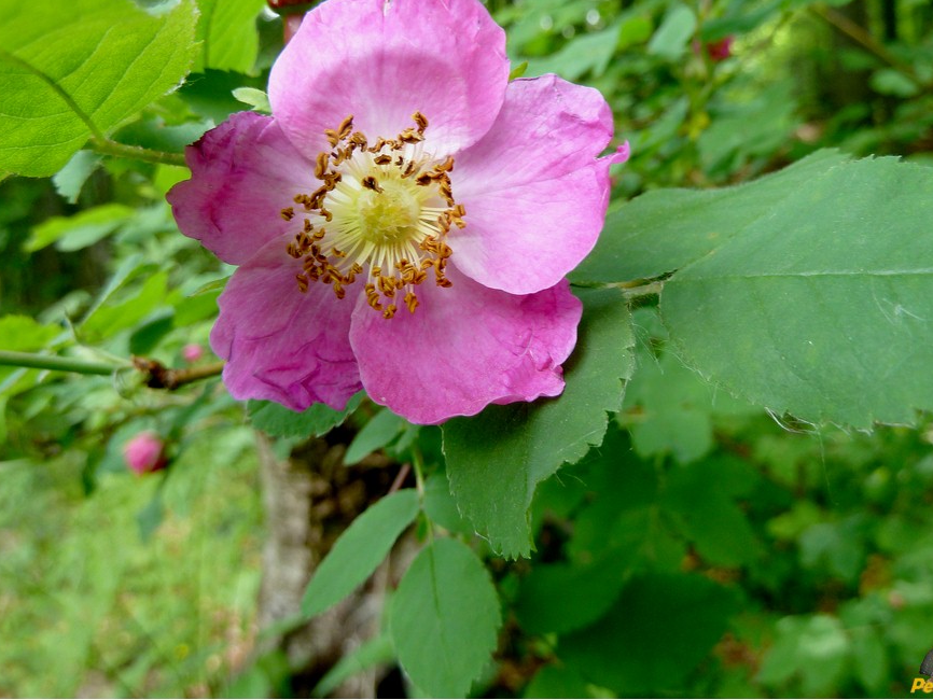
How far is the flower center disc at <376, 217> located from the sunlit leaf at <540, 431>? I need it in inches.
Close to 1.3 in.

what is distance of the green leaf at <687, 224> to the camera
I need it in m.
The green leaf at <687, 224> sits about 0.091 m away.

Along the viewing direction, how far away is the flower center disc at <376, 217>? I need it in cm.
9.7 cm or so.

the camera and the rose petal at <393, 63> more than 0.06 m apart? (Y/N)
Y

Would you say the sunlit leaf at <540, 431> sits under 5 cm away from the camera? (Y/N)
N

